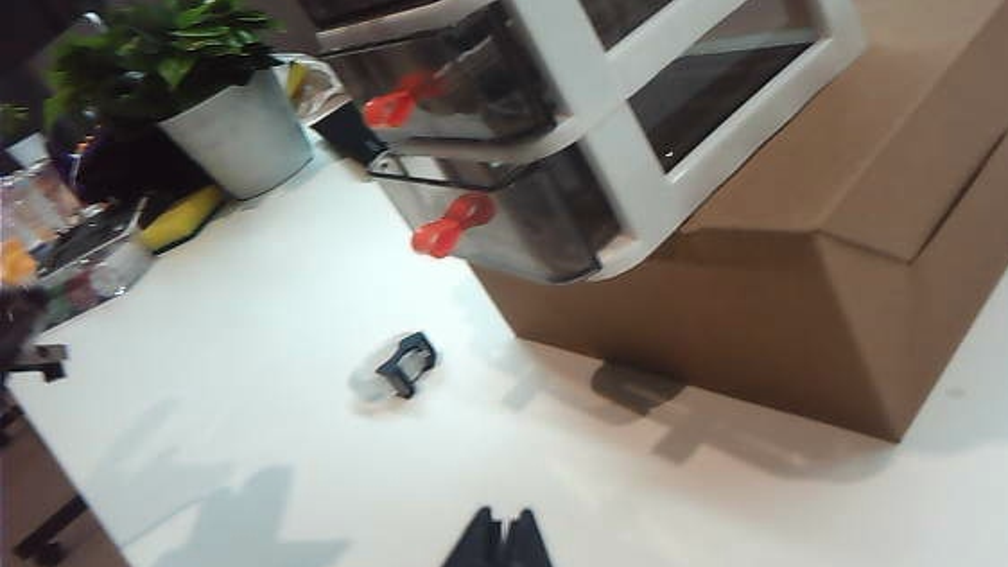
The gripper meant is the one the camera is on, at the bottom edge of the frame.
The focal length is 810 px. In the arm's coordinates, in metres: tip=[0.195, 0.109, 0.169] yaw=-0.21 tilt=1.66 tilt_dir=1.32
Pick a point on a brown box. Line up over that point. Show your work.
Brown box: pixel (818, 291)
Going straight down, the gripper lands: below the image
Offset right in the image ≈ 0.050 m
Offset up in the image ≈ 0.155 m
Image right, in the arm's axes = (cos(yaw), sin(yaw)) = (cos(-0.21), sin(-0.21)) = (0.978, -0.208)
Image up, in the arm's axes = (-sin(yaw), cos(yaw)) = (0.208, 0.978)
Move = offset right × image right + offset up × image up = 0.050 × (0.978, -0.208) + 0.155 × (0.208, 0.978) = (0.081, 0.141) m
New position = tip + move = (0.195, 0.109) + (0.081, 0.141) = (0.276, 0.250) m
Length of the move = √(0.081² + 0.141²) = 0.163 m
Lined up before moving (within 0.02 m)? 0.163 ≥ 0.02, so no
